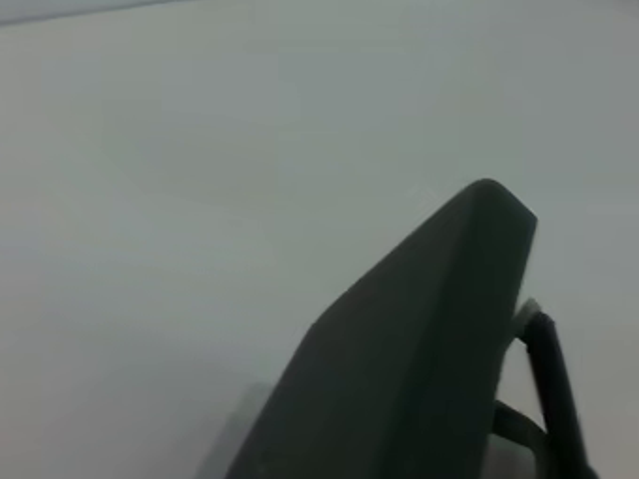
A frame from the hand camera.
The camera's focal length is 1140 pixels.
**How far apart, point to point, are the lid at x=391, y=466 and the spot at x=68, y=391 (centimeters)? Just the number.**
13.9

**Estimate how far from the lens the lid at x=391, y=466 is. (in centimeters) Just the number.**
16.4

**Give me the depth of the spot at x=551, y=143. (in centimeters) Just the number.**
52.8

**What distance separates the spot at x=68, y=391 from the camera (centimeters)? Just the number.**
28.2

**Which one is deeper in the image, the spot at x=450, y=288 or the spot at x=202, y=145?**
spot at x=202, y=145

